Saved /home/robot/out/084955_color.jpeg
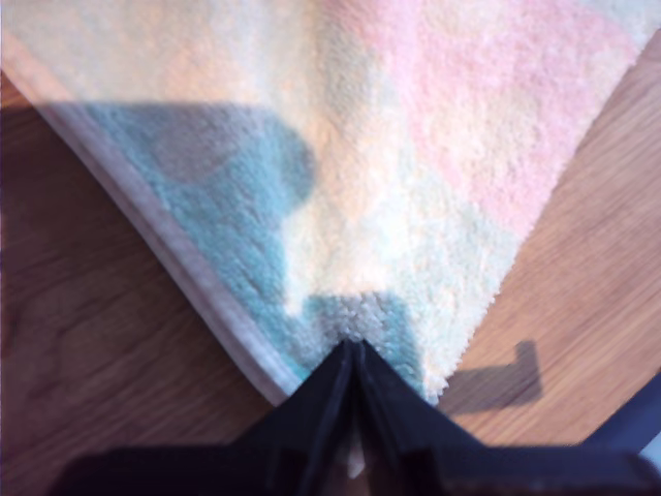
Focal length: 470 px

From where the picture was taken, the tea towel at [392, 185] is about 0.133 m away.
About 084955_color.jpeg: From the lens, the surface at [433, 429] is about 0.084 m away.
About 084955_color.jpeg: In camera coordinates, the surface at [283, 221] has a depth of 0.123 m.
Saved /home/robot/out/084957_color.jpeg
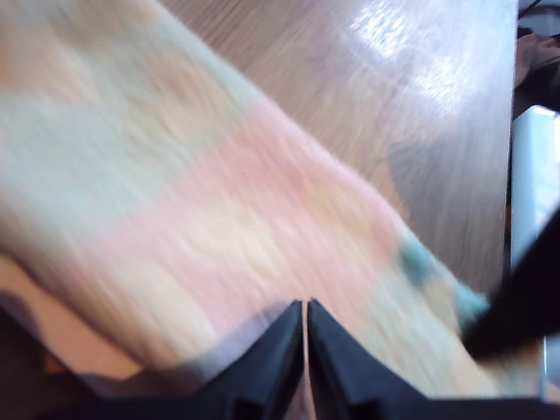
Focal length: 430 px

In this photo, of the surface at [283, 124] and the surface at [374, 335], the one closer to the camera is the surface at [374, 335].
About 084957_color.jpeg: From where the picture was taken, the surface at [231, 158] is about 0.156 m away.
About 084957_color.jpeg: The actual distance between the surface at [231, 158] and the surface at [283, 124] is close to 0.030 m.
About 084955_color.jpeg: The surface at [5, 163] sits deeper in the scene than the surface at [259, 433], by 0.040 m.
